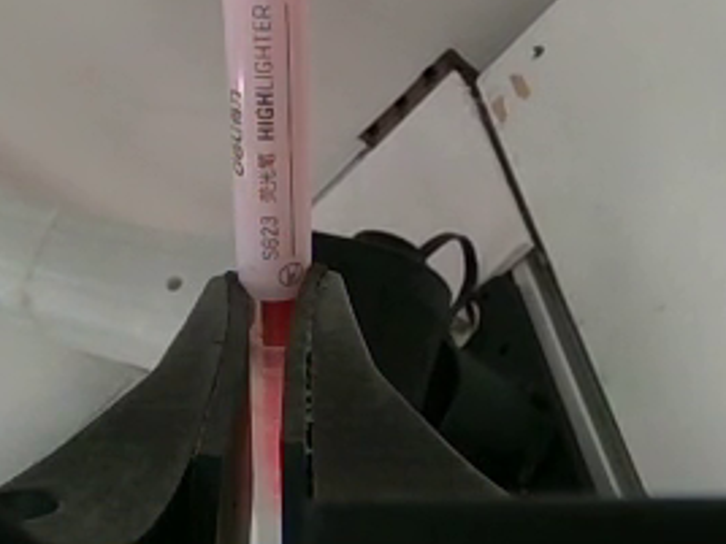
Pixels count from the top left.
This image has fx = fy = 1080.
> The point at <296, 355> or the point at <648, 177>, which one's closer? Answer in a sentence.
In the comparison between the point at <648, 177> and the point at <296, 355>, the closer to the camera is the point at <296, 355>.
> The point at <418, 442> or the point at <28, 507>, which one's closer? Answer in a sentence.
In the comparison between the point at <28, 507> and the point at <418, 442>, the closer to the camera is the point at <28, 507>.
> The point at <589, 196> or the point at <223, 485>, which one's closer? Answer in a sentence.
In the comparison between the point at <223, 485> and the point at <589, 196>, the closer to the camera is the point at <223, 485>.
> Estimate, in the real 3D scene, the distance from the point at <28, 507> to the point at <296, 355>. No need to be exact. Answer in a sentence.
The actual distance between the point at <28, 507> and the point at <296, 355> is close to 0.05m.
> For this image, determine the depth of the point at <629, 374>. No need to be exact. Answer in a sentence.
From where the picture was taken, the point at <629, 374> is about 0.47m away.
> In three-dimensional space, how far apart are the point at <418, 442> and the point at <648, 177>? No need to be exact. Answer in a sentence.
The 3D distance between the point at <418, 442> and the point at <648, 177> comes to 0.45m.
